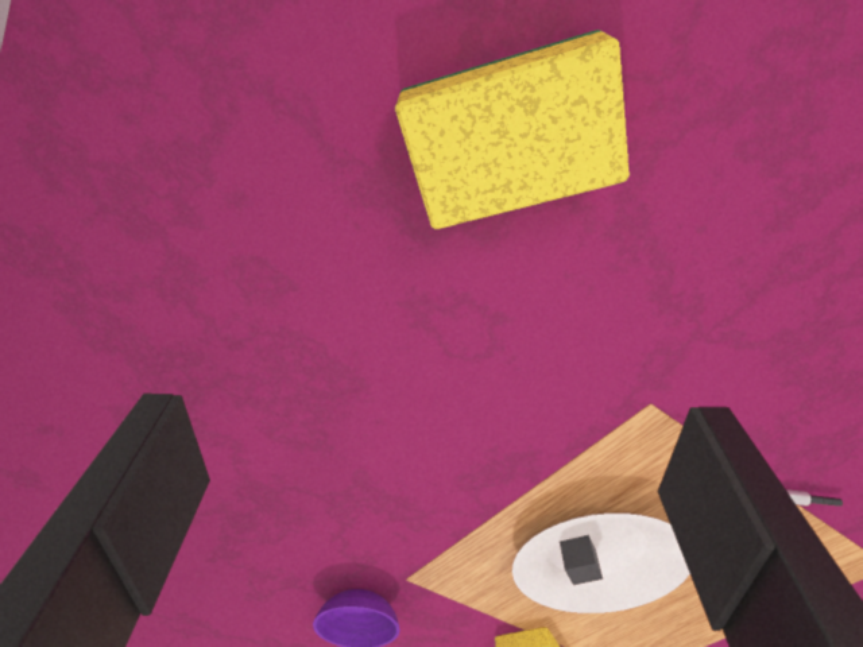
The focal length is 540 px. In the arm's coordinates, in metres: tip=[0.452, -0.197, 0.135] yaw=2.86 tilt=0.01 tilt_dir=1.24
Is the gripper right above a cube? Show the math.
Cube: pixel (580, 560)
Spot straight below the gripper: (440, 138)
Error right in the picture ≈ 0.126 m
Error up in the picture ≈ -0.349 m
Picture right, in the arm's axes = (cos(yaw), sin(yaw)) = (cos(2.86), sin(2.86)) = (-0.961, 0.278)
Picture up, in the arm's axes = (-sin(yaw), cos(yaw)) = (-0.278, -0.961)
Move = error right × picture right + error up × picture up = 0.126 × (-0.961, 0.278) + (-0.349) × (-0.278, -0.961) = (-0.024, 0.370) m
Target = tip + move = (0.452, -0.197) + (-0.024, 0.370) = (0.428, 0.173) m
Distance to move = √((-0.024)² + 0.370²) = 0.371 m
Lined up (within 0.02 m)? 0.371 ≥ 0.02, so no
